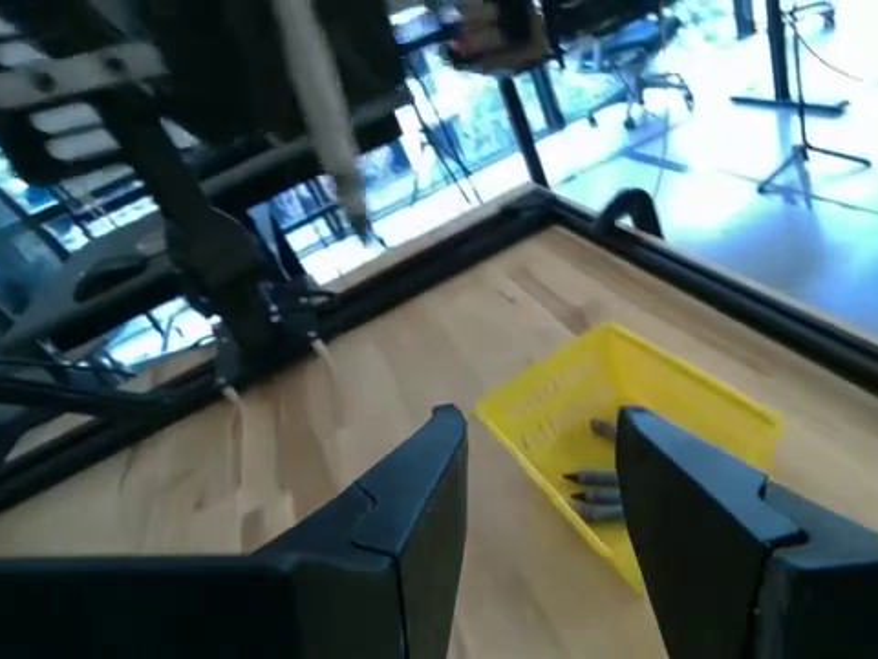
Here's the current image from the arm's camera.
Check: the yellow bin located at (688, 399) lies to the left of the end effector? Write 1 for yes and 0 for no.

0

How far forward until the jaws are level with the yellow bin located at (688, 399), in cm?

22.1

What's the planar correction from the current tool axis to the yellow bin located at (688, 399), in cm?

10.5 right; 10.8 down

